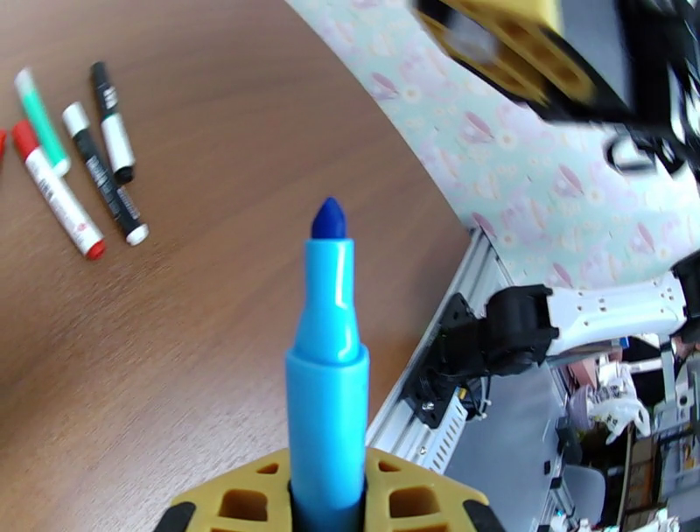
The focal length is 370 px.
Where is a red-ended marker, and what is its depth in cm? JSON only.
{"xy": [69, 211], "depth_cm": 20.8}
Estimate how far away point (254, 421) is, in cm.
26.4
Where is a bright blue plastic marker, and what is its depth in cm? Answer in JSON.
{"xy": [326, 359], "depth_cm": 5.6}
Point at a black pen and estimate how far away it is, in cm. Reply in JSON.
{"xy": [115, 196], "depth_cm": 23.6}
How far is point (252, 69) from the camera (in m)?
0.40
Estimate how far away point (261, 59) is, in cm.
42.1
